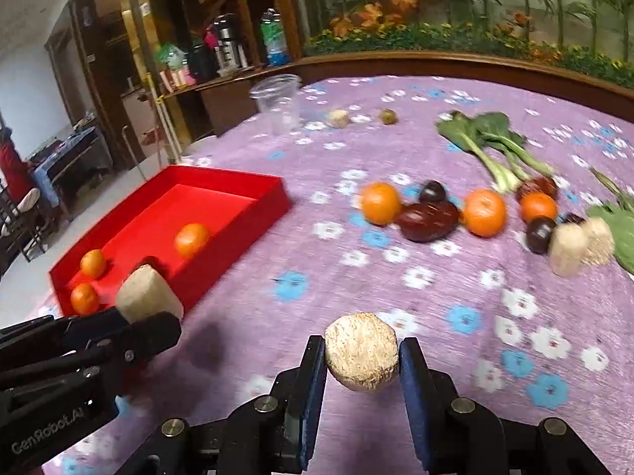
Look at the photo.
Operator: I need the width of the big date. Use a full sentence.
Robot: Measured across, the big date comes to 1.2 in.
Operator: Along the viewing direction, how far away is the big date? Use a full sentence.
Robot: The big date lies at roughly 8.8 in from the camera.
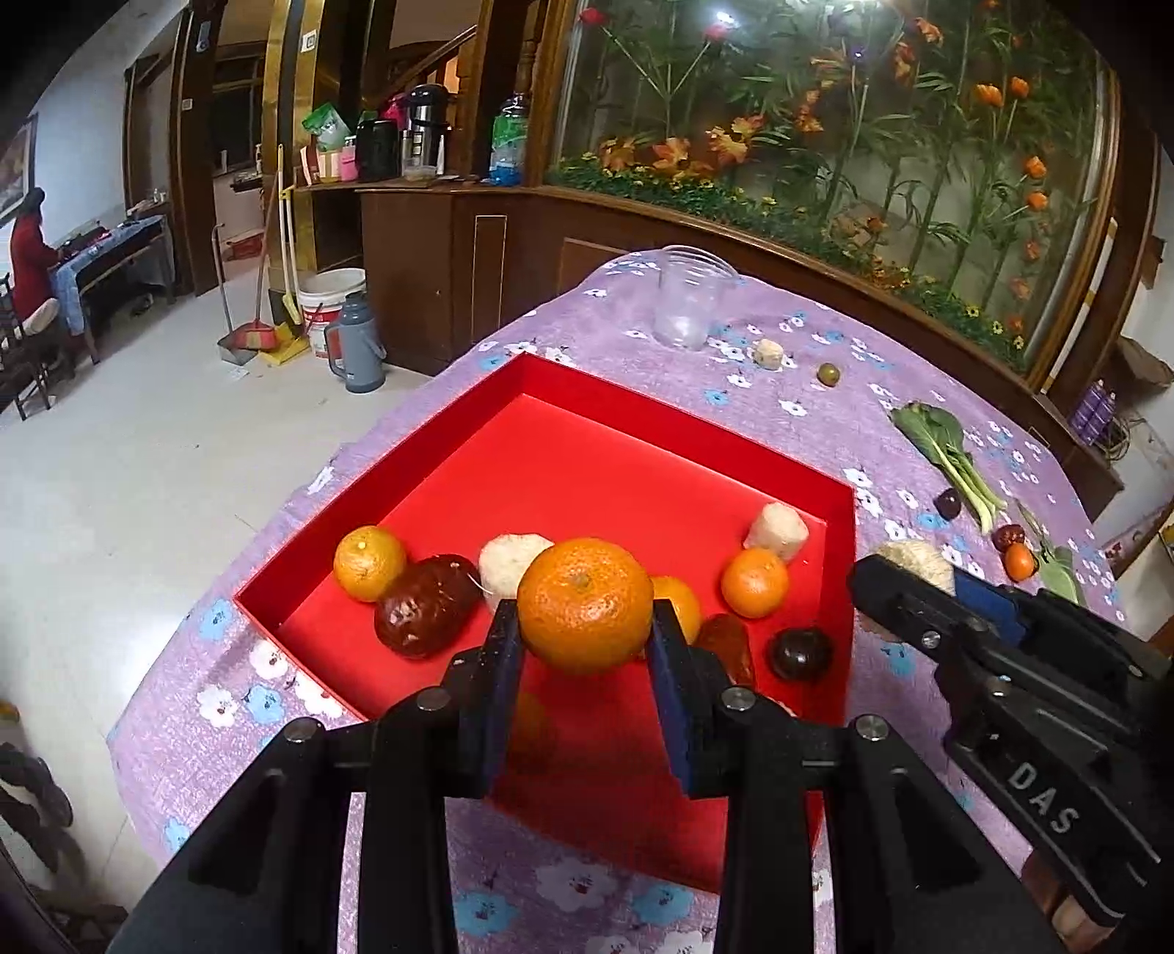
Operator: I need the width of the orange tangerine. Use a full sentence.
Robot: Measured across, the orange tangerine comes to 1.3 in.
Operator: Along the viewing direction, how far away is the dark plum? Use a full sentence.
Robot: The dark plum lies at roughly 6.9 in from the camera.
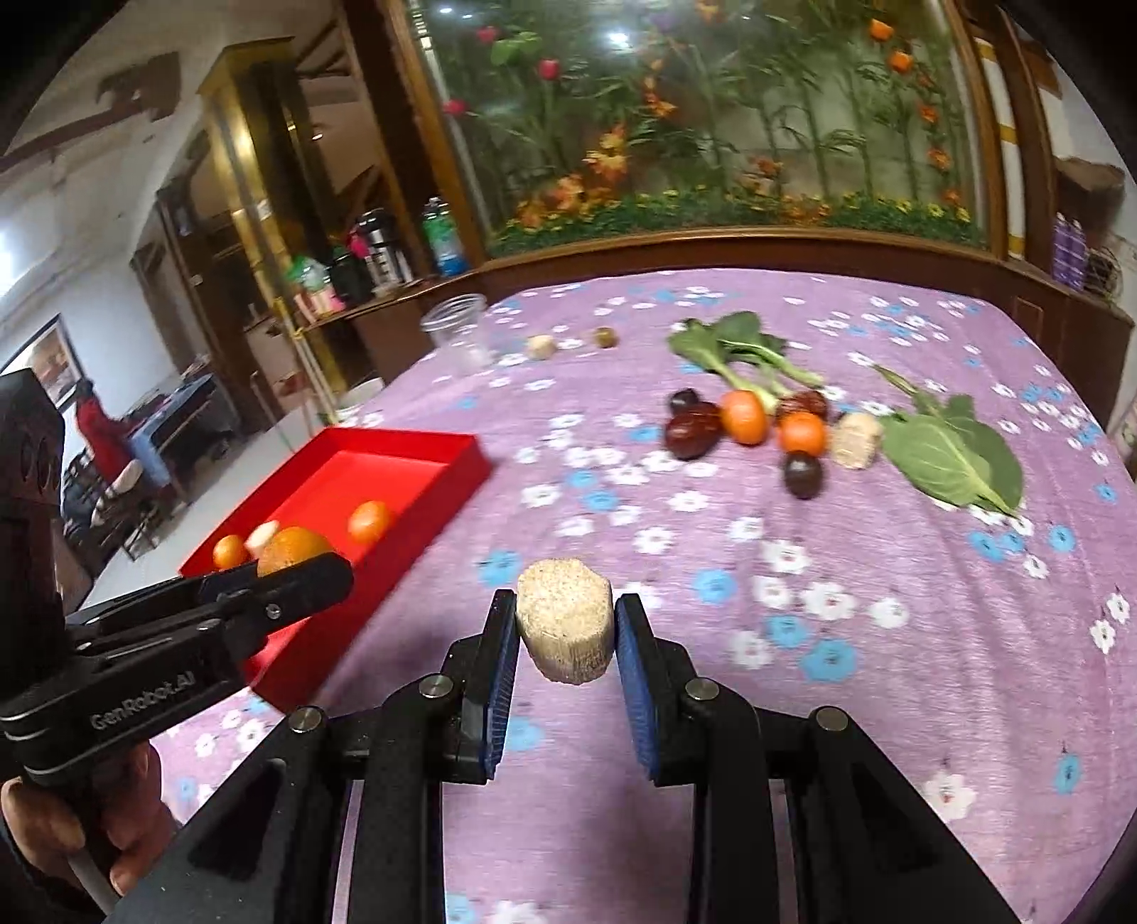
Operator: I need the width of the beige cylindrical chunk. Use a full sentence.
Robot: Measured across, the beige cylindrical chunk comes to 1.0 in.
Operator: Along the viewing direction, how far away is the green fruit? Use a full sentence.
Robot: The green fruit lies at roughly 18.3 in from the camera.
